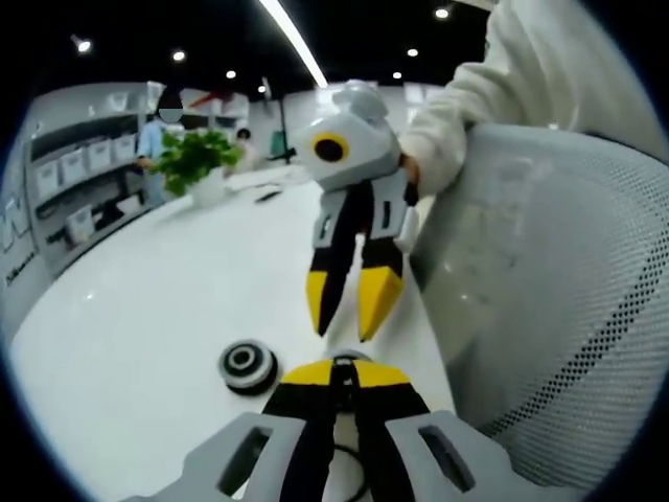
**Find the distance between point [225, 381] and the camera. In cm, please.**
11.6cm.

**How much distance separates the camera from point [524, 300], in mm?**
117mm.

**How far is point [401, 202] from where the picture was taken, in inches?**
5.9in.

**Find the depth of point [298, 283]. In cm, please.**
24.1cm.

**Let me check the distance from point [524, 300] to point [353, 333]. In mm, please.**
137mm.

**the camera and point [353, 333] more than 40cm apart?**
Nope.

